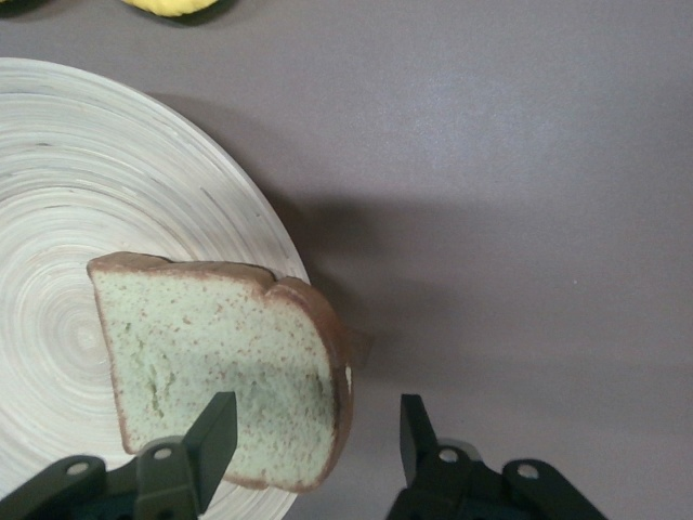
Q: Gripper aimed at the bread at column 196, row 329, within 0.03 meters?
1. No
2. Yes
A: 1
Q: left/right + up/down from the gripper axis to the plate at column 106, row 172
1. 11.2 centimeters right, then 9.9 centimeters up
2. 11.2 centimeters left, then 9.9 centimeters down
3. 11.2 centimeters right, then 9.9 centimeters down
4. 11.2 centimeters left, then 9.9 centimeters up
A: 4
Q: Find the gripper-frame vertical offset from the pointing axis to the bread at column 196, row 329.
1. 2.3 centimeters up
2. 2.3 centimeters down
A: 1
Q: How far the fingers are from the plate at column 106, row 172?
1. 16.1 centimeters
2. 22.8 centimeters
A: 1
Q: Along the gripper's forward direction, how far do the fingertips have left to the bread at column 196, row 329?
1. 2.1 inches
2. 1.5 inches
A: 2
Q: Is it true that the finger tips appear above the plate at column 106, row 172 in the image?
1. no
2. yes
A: 1
